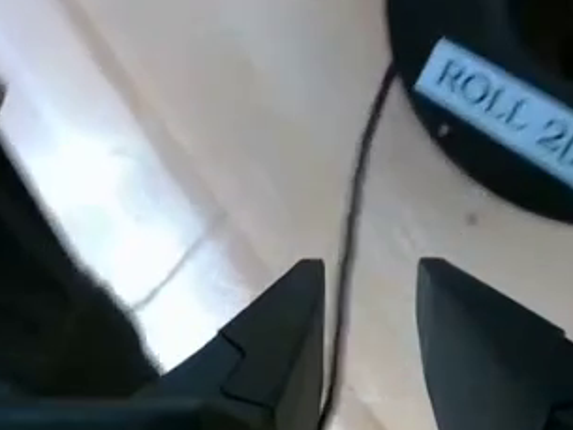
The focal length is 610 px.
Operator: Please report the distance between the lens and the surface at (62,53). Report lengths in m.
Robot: Roughly 0.226 metres.
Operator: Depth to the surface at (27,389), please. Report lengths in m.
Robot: Roughly 0.088 metres.
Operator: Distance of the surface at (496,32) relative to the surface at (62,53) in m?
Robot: Roughly 0.180 metres.
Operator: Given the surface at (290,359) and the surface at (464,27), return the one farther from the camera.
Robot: The surface at (464,27).
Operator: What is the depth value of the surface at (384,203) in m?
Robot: Roughly 0.154 metres.
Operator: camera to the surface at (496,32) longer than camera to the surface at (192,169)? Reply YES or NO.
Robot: NO.
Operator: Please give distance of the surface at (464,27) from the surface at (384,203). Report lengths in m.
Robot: Roughly 0.066 metres.
